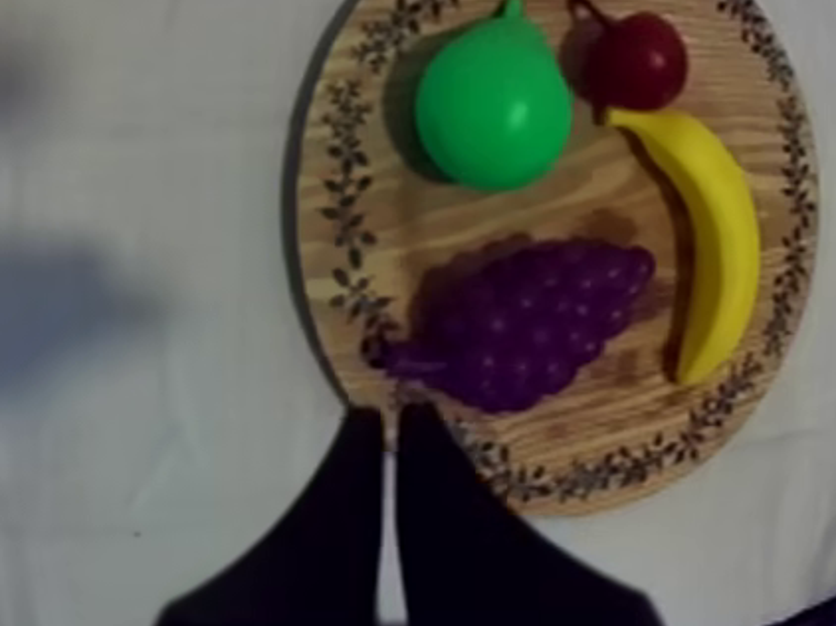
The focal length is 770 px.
Q1. Identify whichever of the pear and the wooden board lies farther from the camera. Tell me briefly.
A1. The wooden board is deeper.

Q2. How much jaw opening does the grapes require? Tell me briefly.
A2. About 0.068 m.

Q3. please estimate depth for the grey-white cloth
Tell me briefly.
A3. It's roughly 0.317 m from the lens.

